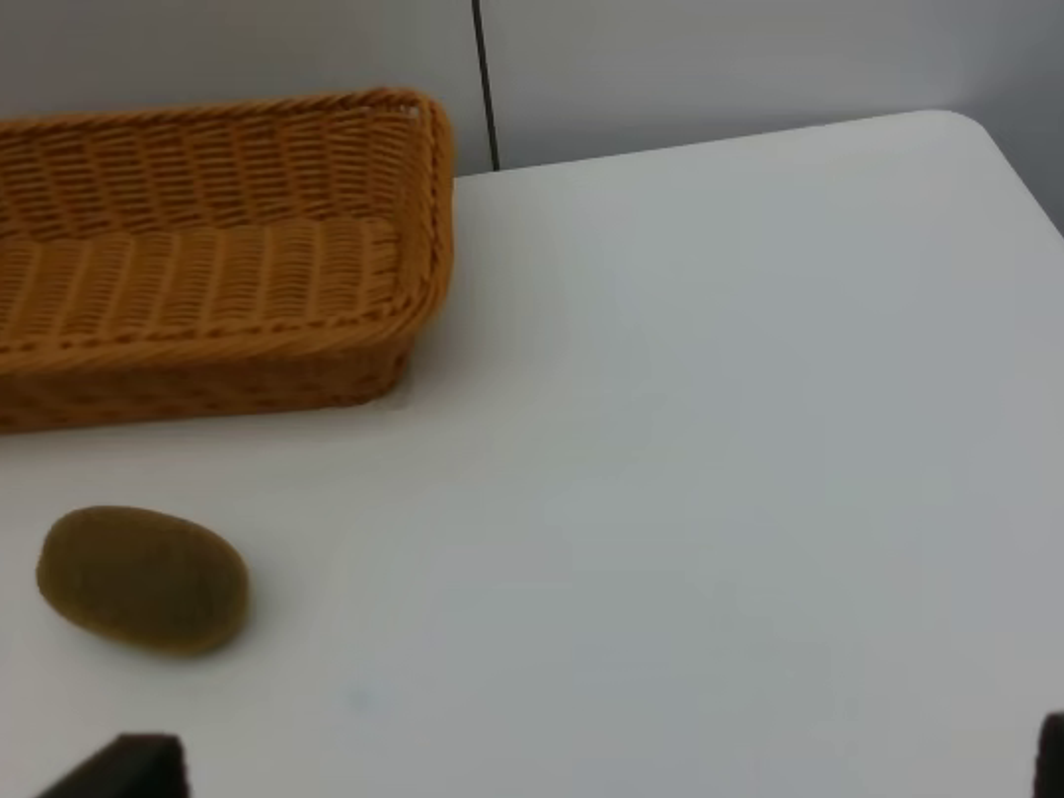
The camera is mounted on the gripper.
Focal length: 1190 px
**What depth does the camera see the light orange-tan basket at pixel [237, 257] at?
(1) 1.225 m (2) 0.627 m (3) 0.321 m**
(2)

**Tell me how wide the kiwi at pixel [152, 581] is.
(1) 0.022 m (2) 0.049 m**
(2)

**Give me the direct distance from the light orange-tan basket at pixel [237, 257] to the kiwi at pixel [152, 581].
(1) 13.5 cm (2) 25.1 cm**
(2)

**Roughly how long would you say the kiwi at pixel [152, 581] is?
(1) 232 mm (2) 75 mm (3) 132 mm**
(2)

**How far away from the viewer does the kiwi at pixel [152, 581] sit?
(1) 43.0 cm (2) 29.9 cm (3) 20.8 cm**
(1)

